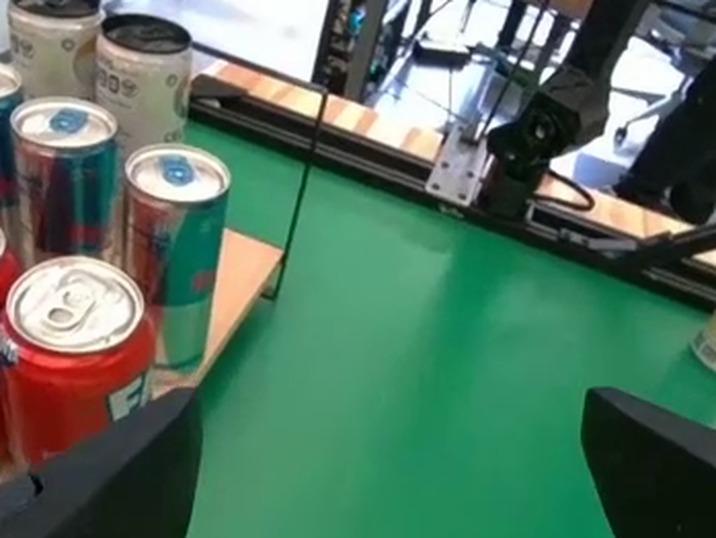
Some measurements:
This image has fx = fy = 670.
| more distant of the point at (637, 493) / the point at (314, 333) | the point at (314, 333) |
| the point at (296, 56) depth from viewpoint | 293.0 cm |
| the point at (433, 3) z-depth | 348.8 cm |
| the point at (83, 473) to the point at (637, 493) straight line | 7.2 cm |
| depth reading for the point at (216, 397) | 46.6 cm |
